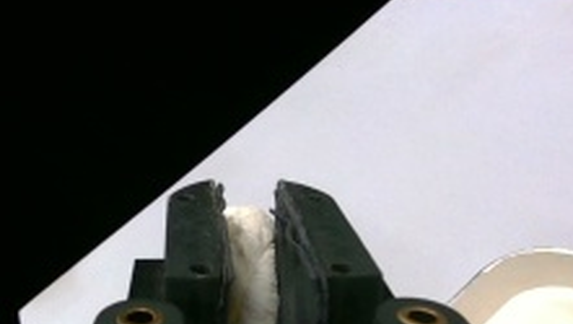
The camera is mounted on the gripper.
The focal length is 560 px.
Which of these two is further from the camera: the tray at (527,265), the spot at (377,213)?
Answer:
the spot at (377,213)
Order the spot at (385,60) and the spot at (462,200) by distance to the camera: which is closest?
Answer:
the spot at (462,200)
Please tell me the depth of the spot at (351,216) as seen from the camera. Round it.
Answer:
about 37 centimeters
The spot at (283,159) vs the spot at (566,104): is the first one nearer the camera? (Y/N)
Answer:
N
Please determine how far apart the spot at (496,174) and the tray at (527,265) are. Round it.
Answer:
about 8 centimeters
